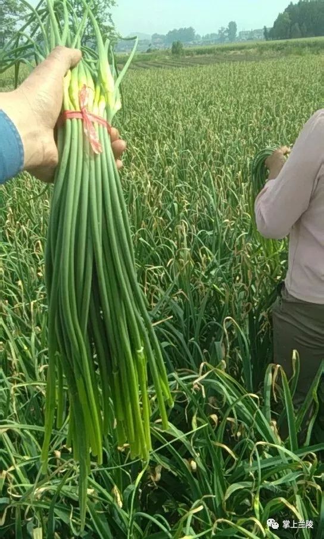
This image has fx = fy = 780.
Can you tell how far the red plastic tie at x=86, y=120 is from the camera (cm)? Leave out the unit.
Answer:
103.8
